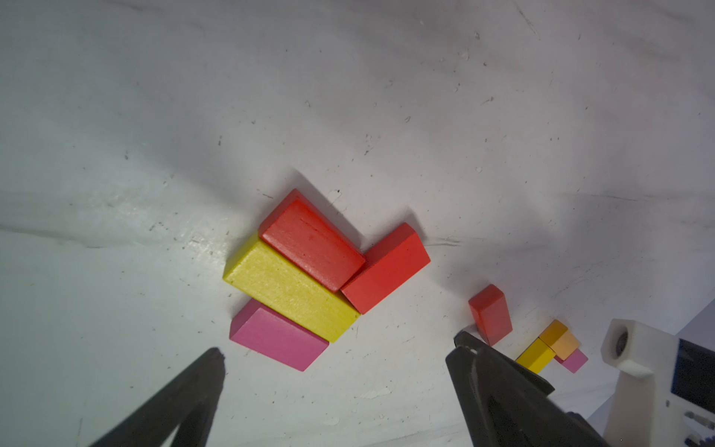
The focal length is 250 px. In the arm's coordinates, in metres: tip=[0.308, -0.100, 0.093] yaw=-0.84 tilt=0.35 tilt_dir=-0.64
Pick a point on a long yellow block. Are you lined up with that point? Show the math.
Long yellow block: pixel (264, 275)
Spot straight below the gripper: (316, 269)
Gap right in the image ≈ -0.029 m
Gap up in the image ≈ 0.003 m
Image right, in the arm's axes = (cos(yaw), sin(yaw)) = (cos(-0.84), sin(-0.84)) = (0.667, -0.745)
Image up, in the arm's axes = (-sin(yaw), cos(yaw)) = (0.745, 0.667)
Move = gap right × image right + gap up × image up = -0.029 × (0.667, -0.745) + 0.003 × (0.745, 0.667) = (-0.017, 0.024) m
New position = tip + move = (0.308, -0.100) + (-0.017, 0.024) = (0.291, -0.076) m
Length of the move = √((-0.017)² + 0.024²) = 0.029 m
Lined up (within 0.02 m)? 0.029 ≥ 0.02, so no
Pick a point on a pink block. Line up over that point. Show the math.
Pink block: pixel (261, 329)
Spot straight below the gripper: (316, 269)
Gap right in the image ≈ -0.036 m
Gap up in the image ≈ -0.032 m
Image right, in the arm's axes = (cos(yaw), sin(yaw)) = (cos(-0.84), sin(-0.84)) = (0.667, -0.745)
Image up, in the arm's axes = (-sin(yaw), cos(yaw)) = (0.745, 0.667)
Move = gap right × image right + gap up × image up = -0.036 × (0.667, -0.745) + (-0.032) × (0.745, 0.667) = (-0.048, 0.005) m
New position = tip + move = (0.308, -0.100) + (-0.048, 0.005) = (0.260, -0.095) m
Length of the move = √((-0.048)² + 0.005²) = 0.048 m
Lined up already (within 0.02 m)? 0.048 ≥ 0.02, so no
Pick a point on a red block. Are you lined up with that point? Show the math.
Red block: pixel (296, 230)
Spot straight below the gripper: (316, 269)
Gap right in the image ≈ -0.010 m
Gap up in the image ≈ 0.026 m
Image right, in the arm's axes = (cos(yaw), sin(yaw)) = (cos(-0.84), sin(-0.84)) = (0.667, -0.745)
Image up, in the arm's axes = (-sin(yaw), cos(yaw)) = (0.745, 0.667)
Move = gap right × image right + gap up × image up = -0.010 × (0.667, -0.745) + 0.026 × (0.745, 0.667) = (0.013, 0.025) m
New position = tip + move = (0.308, -0.100) + (0.013, 0.025) = (0.321, -0.075) m
Length of the move = √(0.013² + 0.025²) = 0.028 m
Lined up (within 0.02 m)? 0.028 ≥ 0.02, so no
